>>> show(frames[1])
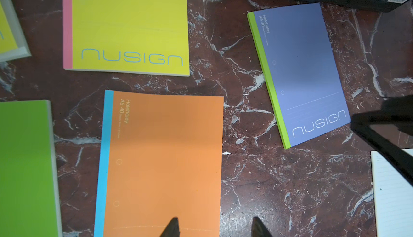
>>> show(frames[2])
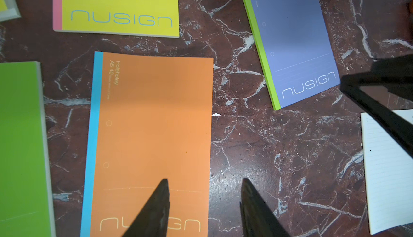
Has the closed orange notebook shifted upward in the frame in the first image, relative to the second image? no
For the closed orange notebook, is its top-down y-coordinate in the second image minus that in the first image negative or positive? negative
